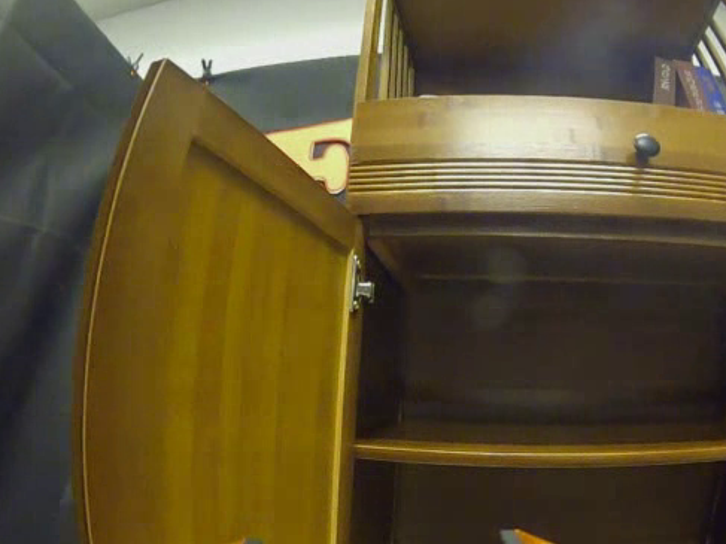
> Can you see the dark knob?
yes
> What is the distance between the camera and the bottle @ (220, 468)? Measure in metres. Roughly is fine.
I can't spot any bottle.
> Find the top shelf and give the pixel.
(690, 82)
